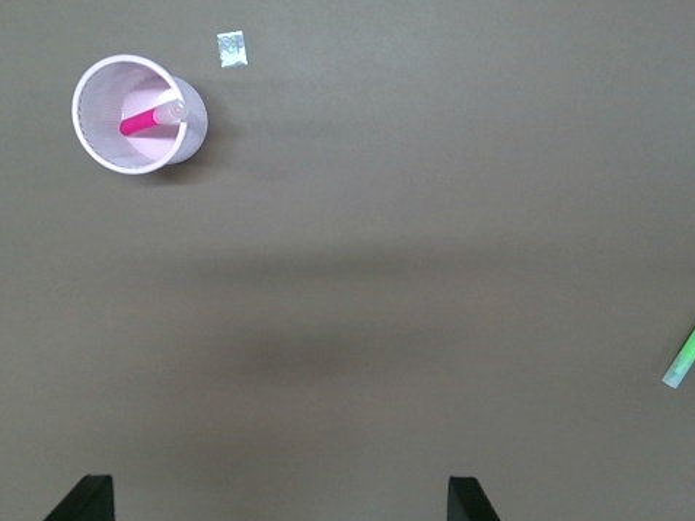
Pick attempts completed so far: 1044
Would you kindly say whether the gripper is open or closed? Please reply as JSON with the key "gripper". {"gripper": "open"}
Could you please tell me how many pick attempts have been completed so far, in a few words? 1044 pick attempts
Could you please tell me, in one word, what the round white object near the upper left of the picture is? Cup
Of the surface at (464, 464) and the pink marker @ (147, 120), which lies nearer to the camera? the pink marker @ (147, 120)
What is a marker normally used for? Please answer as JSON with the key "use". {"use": "writing or drawing"}
